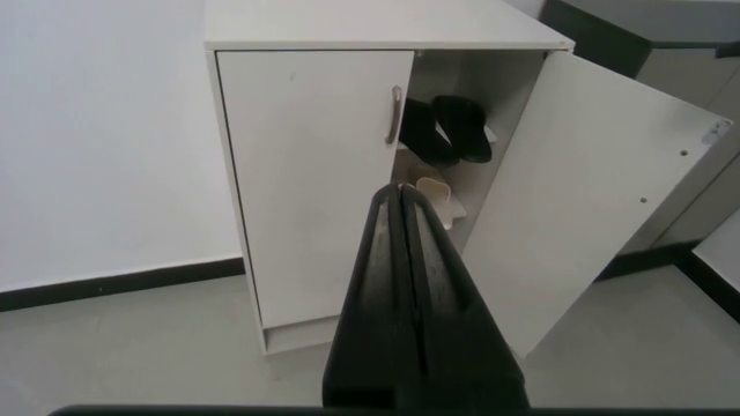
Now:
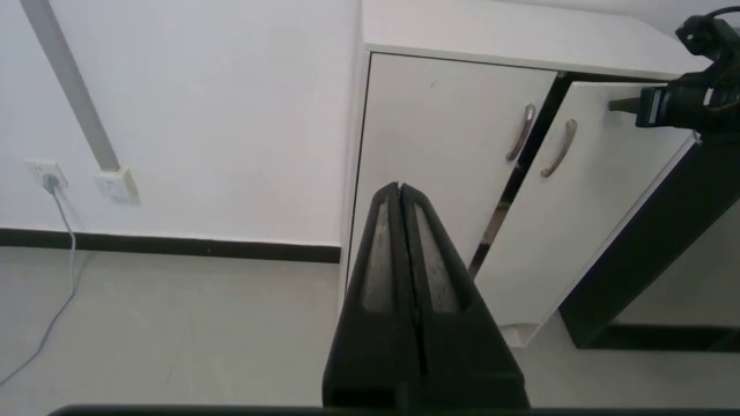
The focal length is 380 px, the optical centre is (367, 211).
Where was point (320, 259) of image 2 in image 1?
[227, 273]
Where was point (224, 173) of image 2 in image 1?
[97, 202]
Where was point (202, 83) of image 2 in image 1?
[41, 104]
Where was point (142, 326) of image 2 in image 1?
[26, 394]
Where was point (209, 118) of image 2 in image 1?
[61, 143]
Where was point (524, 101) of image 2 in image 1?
[388, 83]
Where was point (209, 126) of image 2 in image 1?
[64, 152]
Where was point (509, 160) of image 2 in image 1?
[388, 143]
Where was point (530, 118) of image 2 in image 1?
[398, 99]
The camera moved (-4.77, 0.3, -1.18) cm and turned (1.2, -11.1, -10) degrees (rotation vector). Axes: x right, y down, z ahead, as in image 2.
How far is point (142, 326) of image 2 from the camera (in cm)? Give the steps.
In image 1: (26, 394)
Lens distortion: small
Without the rotation = (26, 394) rotated by (-1.2, 11.1, 10) degrees = (116, 329)
Parallax in x = 116 - 142 = -26 px
Pixels from centre = 116 - 367 = -251 px
Depth = (focal length · move right - pixels from centre · move ahead) / parallax = (380 · (-4.77) - (-251) · (-1.18)) / (-26) = (-1812.6 - 296.18) / (-26) = -2108.78 / (-26) = 81.1 cm
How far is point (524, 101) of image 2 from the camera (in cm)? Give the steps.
In image 1: (388, 83)
Lens distortion: small
Without the rotation = (388, 83) rotated by (-1.2, 11.1, 10) degrees = (485, 100)
Parallax in x = 485 - 524 = -39 px
Pixels from centre = 485 - 367 = 118 px
Depth = (focal length · move right - pixels from centre · move ahead) / parallax = (380 · (-4.77) - 118 · (-1.18)) / (-39) = (-1812.6 - (-139.24)) / (-39) = -1673.36 / (-39) = 42.9 cm
